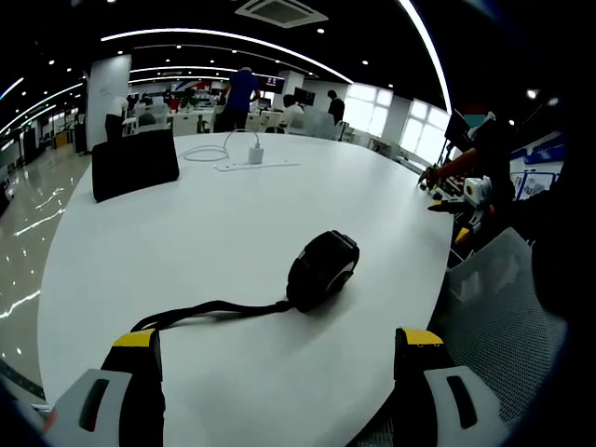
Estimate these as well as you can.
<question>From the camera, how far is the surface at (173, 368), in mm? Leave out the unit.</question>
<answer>135</answer>
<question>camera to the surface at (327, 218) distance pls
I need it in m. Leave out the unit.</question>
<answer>0.408</answer>
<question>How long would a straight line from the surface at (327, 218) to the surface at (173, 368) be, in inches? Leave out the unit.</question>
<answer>14.6</answer>
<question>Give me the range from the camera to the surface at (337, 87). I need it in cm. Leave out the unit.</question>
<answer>494.9</answer>
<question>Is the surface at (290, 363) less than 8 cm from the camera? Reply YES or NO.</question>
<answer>NO</answer>
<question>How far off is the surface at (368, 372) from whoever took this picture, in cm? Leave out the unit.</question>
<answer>16.8</answer>
